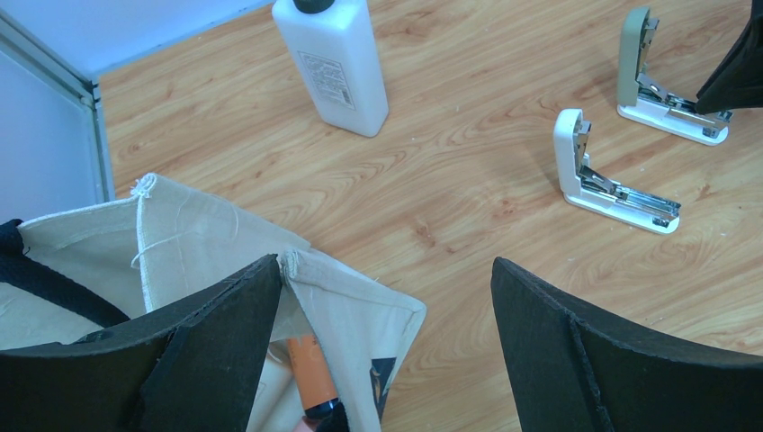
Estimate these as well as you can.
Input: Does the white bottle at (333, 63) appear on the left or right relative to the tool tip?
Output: Left
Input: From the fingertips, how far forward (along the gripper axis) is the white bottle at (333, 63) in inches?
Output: 9.8 inches
